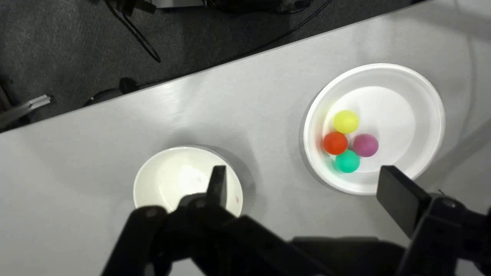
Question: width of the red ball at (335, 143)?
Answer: About 3.8 cm

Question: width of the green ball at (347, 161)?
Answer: About 4.0 cm

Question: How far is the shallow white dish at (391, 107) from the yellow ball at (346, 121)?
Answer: About 8.8 cm

